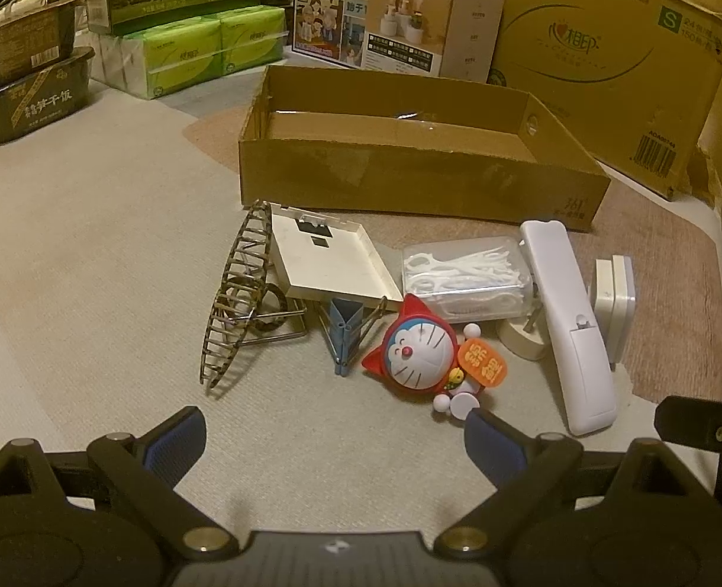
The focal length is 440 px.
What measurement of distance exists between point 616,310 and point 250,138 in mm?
308

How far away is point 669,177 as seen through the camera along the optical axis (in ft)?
1.561

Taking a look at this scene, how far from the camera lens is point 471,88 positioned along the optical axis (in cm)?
48.9

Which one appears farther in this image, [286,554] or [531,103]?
[531,103]

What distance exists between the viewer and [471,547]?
0.057 m

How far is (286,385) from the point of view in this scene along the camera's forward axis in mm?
248

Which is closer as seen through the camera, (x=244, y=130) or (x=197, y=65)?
(x=244, y=130)

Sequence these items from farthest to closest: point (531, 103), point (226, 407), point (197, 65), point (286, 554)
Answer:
point (197, 65), point (531, 103), point (226, 407), point (286, 554)

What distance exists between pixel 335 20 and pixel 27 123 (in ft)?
1.615

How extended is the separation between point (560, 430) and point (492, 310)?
89 millimetres

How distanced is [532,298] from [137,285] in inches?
10.64

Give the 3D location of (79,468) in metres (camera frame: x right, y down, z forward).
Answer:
(-0.060, 0.038, 0.075)

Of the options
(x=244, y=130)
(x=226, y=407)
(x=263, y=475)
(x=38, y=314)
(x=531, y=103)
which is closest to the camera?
(x=263, y=475)

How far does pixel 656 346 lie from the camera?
0.304 m

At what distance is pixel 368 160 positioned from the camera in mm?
332

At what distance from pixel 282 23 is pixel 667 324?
0.677 meters

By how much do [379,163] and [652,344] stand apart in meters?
0.269

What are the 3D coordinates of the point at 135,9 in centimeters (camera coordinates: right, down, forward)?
(-30.6, -39.9, 46.2)

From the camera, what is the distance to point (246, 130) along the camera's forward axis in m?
0.332

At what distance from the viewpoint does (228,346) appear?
257 mm

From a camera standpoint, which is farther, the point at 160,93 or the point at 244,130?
the point at 160,93

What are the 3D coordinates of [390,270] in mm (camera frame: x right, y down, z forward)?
(22, -17, 325)

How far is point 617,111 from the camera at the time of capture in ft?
1.570
